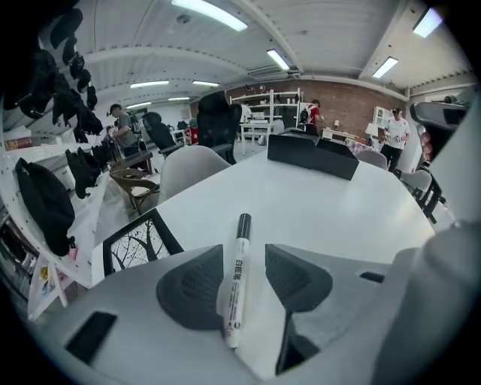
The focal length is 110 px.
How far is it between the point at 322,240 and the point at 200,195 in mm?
212

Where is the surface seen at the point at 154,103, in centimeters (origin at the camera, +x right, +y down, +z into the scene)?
(-379.5, -370.8, 340.3)

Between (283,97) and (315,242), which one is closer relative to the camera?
(315,242)

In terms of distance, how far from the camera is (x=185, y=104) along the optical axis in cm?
444.1

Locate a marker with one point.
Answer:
(237, 260)

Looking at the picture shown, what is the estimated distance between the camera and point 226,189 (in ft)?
0.76

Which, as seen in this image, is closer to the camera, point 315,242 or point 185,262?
point 185,262

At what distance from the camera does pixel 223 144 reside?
27.83 inches

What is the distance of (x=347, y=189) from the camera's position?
20.7 cm

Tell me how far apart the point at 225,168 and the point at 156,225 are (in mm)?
462

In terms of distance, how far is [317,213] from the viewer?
16.1 cm

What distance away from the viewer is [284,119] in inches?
73.37

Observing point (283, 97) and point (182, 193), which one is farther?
point (283, 97)

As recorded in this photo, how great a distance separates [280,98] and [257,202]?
4731 mm

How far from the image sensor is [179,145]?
3.127 feet

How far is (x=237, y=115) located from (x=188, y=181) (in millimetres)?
651

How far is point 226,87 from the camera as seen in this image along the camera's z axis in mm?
3945

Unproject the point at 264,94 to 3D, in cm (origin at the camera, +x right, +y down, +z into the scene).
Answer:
(78.3, -350.7, 345.0)
